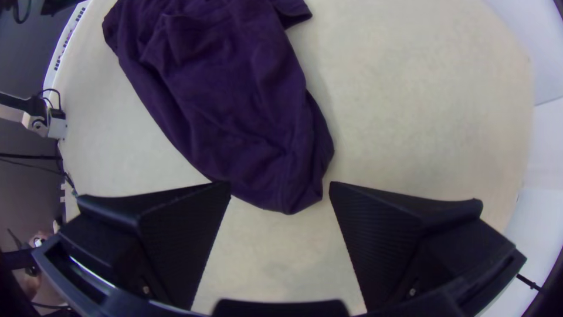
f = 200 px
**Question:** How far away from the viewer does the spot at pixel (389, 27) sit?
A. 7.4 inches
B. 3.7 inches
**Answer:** A

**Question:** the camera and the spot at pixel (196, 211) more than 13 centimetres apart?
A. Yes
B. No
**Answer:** B

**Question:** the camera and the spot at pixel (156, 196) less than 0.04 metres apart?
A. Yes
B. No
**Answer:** B

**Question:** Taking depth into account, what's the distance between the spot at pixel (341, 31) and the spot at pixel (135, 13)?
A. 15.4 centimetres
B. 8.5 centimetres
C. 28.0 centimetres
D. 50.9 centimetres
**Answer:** C

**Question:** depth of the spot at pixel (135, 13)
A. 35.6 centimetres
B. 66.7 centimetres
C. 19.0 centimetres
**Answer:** C

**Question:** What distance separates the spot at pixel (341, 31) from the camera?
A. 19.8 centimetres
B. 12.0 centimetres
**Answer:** A

